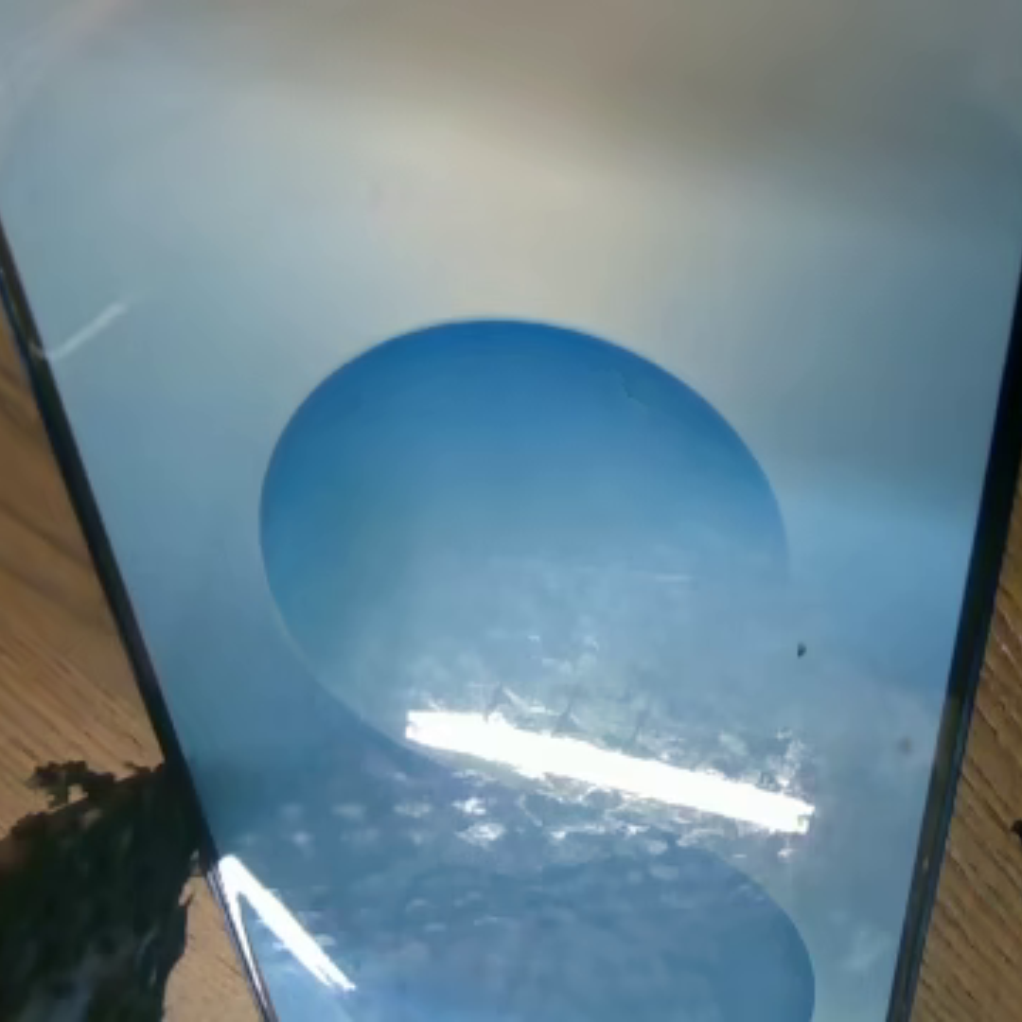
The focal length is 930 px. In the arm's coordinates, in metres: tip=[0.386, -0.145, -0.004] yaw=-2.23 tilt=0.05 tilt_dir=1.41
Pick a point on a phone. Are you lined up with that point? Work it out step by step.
Phone: pixel (529, 296)
Going straight down, the gripper lands at: (626, 838)
Gap right in the picture: about -0.008 m
Gap up in the picture: about 0.057 m
Picture right, in the arm's axes = (cos(yaw), sin(yaw)) = (cos(-2.23), sin(-2.23)) = (-0.612, -0.790)
Picture up, in the arm's axes = (-sin(yaw), cos(yaw)) = (0.790, -0.612)
Move = gap right * picture right + gap up * picture up = -0.008 * (-0.612, -0.790) + 0.057 * (0.790, -0.612) = (0.050, -0.029) m
Goal = tip + move = (0.386, -0.145) + (0.050, -0.029) = (0.436, -0.174) m
Distance to move = sqrt(0.050^2 + (-0.029)^2) = 0.058 m
Lined up (within 0.02 m)? 0.058 >= 0.02, so no
